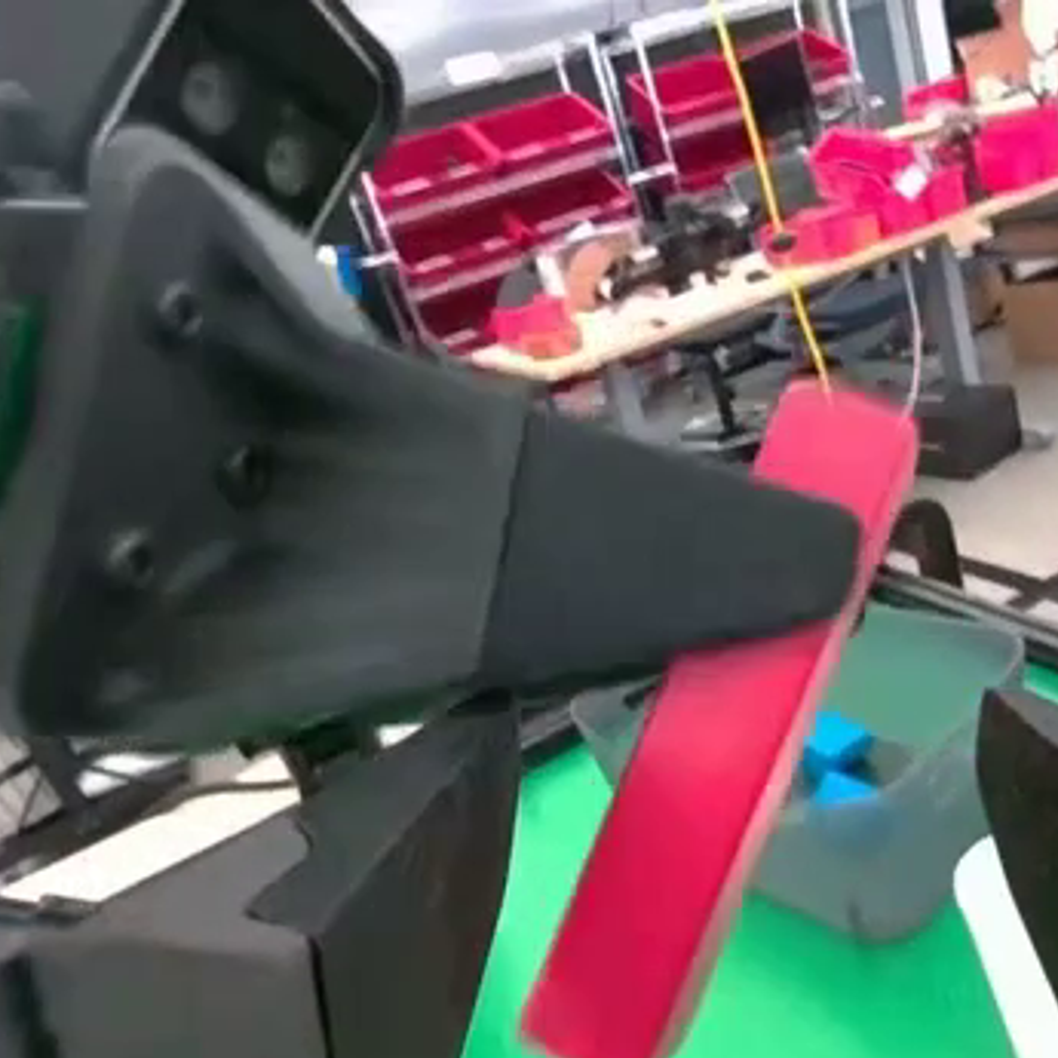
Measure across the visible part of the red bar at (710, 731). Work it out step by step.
Physical size ≈ 1.6 cm
Endpoints: (652, 707), (793, 766)
Size in pixels = √((793 - 652)² + (766 - 707)²) = 153 px
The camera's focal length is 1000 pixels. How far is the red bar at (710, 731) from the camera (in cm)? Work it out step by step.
Distance from the camera = focal length · physical size / size in pixels = 1000 · 1.6 / 153 = 10.5 cm
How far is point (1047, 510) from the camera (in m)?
2.707
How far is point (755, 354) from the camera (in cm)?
379.7
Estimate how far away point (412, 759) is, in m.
0.085
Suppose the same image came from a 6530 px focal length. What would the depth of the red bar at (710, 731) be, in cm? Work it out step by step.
Distance from the camera = focal length · physical size / size in pixels = 6530 · 1.6 / 153 = 68.3 cm
